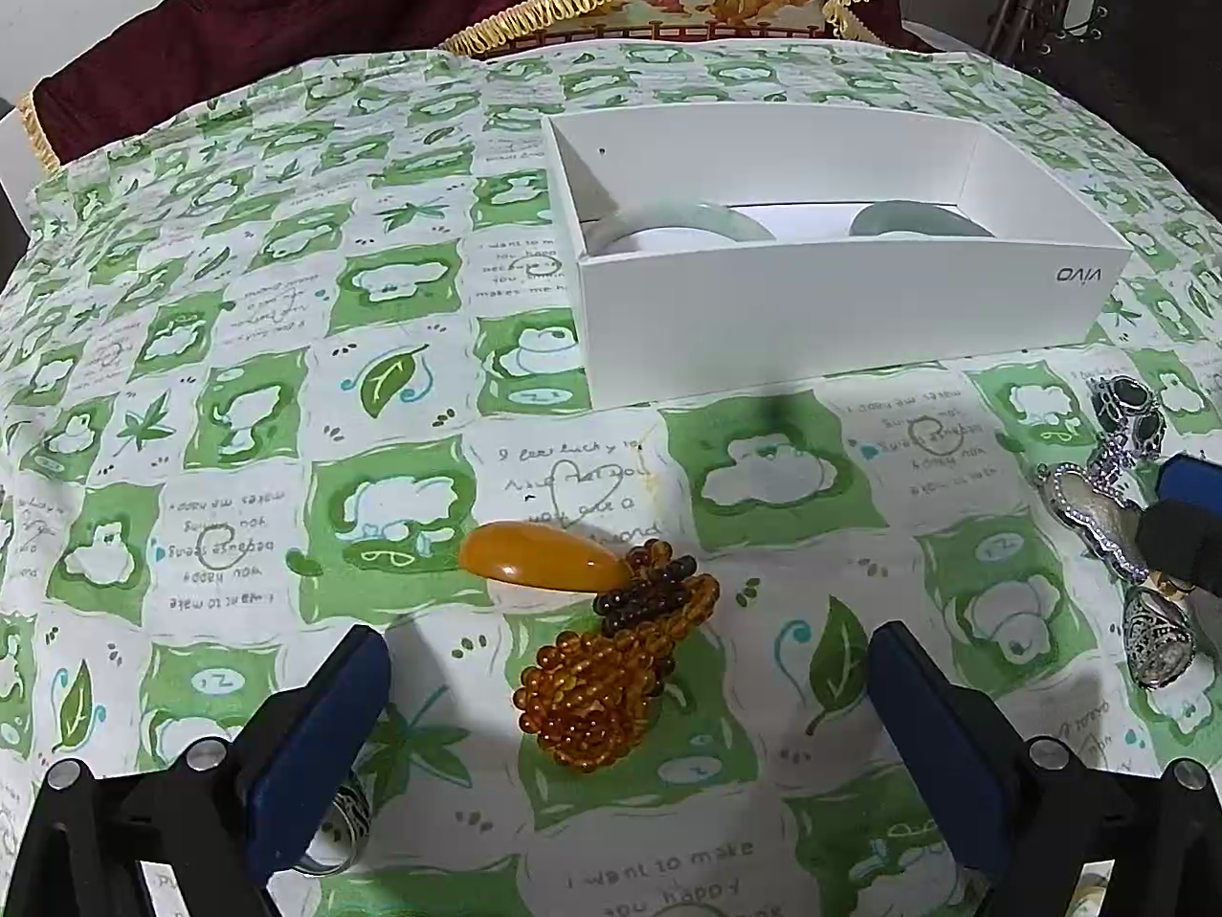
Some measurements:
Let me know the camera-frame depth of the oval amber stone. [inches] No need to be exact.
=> Around 4 inches.
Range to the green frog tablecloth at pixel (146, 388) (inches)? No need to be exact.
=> Around 6 inches.
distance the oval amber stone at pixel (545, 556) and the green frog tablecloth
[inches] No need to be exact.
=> Around 7 inches.
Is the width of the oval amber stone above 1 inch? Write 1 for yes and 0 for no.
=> 0
